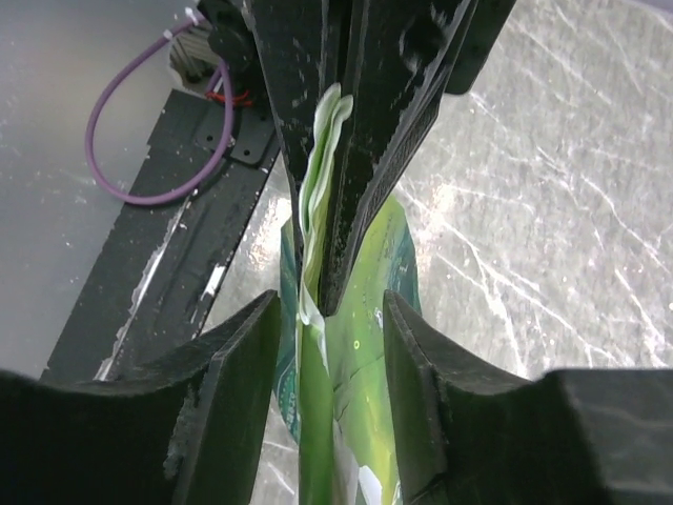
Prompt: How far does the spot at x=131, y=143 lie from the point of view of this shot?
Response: 41.3 centimetres.

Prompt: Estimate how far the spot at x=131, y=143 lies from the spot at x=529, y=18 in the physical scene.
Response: 45.5 centimetres.

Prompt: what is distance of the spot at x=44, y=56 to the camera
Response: 42.5 centimetres.

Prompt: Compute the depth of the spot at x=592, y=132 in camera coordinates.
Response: 44.5 centimetres.

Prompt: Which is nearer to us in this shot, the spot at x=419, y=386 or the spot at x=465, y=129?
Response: The spot at x=419, y=386.

